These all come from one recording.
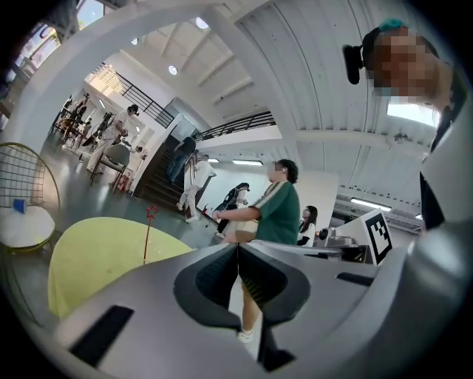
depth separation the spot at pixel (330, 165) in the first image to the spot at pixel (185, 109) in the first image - 12.0 feet
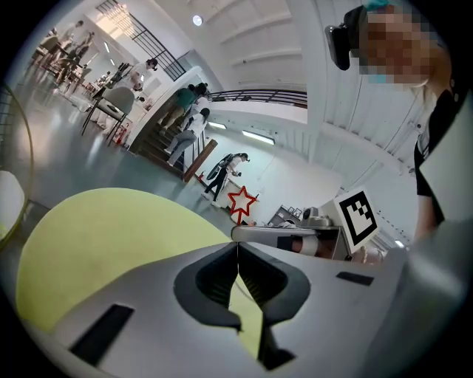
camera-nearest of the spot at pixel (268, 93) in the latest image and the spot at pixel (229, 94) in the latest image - the spot at pixel (268, 93) in the latest image
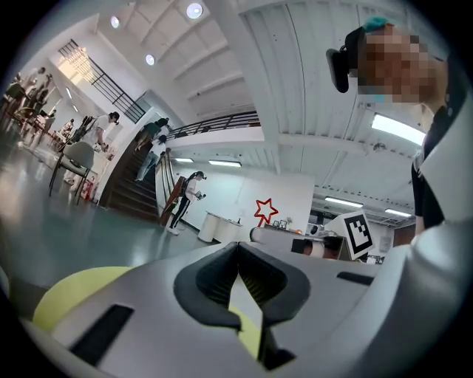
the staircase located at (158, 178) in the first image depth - 9.0 feet
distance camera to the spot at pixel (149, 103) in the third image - 15.0 feet
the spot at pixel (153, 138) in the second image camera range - 6.7 feet
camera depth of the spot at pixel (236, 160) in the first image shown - 11.7 feet
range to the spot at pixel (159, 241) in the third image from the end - 1.6 feet
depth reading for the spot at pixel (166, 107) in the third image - 15.8 feet
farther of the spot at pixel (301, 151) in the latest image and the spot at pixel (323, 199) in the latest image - the spot at pixel (323, 199) in the latest image
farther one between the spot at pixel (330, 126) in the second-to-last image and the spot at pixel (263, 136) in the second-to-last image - the spot at pixel (263, 136) in the second-to-last image
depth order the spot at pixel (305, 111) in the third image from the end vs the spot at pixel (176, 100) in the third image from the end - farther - the spot at pixel (176, 100) in the third image from the end
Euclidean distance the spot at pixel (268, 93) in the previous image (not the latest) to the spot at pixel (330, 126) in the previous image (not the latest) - 7.1 feet
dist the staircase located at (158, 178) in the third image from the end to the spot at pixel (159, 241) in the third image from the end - 9.5 feet
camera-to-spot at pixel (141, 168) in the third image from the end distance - 6.0 feet
